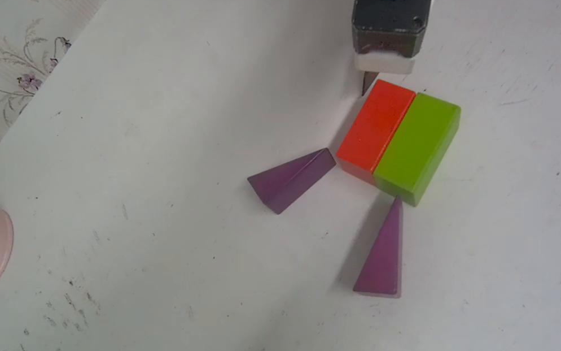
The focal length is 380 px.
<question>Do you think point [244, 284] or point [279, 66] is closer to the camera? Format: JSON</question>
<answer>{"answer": "point [244, 284]"}</answer>
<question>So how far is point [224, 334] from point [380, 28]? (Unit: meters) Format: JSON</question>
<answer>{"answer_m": 0.221}</answer>
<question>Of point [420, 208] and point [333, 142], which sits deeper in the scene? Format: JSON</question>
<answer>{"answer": "point [333, 142]"}</answer>
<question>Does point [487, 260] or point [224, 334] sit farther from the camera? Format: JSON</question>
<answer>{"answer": "point [224, 334]"}</answer>
